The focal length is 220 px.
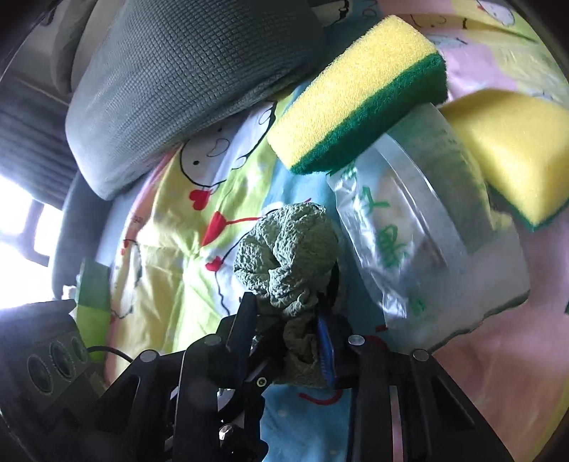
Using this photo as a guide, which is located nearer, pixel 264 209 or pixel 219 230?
pixel 264 209

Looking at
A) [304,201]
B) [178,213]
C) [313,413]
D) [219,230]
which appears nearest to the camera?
[313,413]

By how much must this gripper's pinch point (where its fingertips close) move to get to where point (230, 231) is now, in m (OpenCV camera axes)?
(-0.045, -0.046, 0.052)

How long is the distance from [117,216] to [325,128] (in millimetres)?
595

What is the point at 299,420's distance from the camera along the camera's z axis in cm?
9.6

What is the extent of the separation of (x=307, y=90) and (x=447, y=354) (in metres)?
0.13

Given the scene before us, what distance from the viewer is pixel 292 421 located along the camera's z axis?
0.320ft

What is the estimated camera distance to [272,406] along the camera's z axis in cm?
10.8

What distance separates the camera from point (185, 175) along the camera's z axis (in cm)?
25.7

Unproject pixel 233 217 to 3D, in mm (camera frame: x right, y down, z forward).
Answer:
(-43, -22, 187)

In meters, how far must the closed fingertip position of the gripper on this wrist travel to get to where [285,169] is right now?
0.10

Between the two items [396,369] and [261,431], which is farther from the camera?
[261,431]

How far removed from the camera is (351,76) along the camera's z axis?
0.203ft

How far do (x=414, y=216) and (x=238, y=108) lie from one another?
0.776 feet

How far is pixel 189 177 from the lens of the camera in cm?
25.6

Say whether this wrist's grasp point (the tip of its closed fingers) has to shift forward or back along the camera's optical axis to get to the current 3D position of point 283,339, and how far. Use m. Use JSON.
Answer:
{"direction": "back", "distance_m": 0.033}

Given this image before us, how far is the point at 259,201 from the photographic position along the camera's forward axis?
172 millimetres

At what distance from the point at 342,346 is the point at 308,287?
0.107 ft

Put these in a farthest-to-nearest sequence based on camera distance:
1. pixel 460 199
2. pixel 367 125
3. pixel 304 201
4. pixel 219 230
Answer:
1. pixel 219 230
2. pixel 304 201
3. pixel 367 125
4. pixel 460 199

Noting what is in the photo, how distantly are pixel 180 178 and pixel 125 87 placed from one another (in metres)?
0.17

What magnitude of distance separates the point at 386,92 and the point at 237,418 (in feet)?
0.44

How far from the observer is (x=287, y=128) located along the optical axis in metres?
0.09

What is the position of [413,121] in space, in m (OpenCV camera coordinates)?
(0.049, -0.046, 0.062)

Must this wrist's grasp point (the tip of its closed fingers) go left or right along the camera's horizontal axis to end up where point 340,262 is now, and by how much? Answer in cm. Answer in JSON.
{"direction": "right", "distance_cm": 3.0}

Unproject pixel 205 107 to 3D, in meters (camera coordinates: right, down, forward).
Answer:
(-0.087, -0.155, 0.203)

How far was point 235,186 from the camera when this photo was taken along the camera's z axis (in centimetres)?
20.0

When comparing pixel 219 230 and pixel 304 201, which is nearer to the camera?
pixel 304 201
